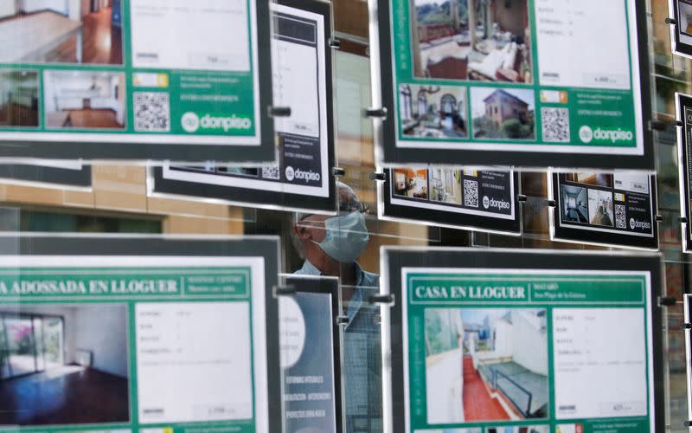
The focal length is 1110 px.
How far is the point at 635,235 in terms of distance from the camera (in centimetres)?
472

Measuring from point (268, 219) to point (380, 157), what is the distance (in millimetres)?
540

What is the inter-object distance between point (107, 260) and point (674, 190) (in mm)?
2642

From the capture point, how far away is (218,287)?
3.41m

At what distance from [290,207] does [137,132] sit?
2.20 ft

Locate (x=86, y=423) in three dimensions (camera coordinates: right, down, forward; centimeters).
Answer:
(-75, 60, 321)

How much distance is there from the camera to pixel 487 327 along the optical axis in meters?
3.95

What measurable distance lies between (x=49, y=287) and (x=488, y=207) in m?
1.84

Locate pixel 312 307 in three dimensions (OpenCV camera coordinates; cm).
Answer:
(-12, 32, 392)

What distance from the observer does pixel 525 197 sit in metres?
4.55

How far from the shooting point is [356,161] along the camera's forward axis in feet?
13.4

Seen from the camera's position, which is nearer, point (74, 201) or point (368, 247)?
point (74, 201)

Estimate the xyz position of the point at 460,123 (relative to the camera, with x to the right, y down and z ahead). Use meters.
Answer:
(0.42, -0.34, 4.05)

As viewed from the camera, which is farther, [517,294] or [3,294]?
[517,294]

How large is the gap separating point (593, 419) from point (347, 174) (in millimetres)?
1273

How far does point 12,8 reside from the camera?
329 centimetres

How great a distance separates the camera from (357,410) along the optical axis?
393cm

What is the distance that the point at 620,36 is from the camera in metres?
4.33

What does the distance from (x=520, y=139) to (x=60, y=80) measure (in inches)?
67.2

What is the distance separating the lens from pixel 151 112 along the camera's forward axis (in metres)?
3.42
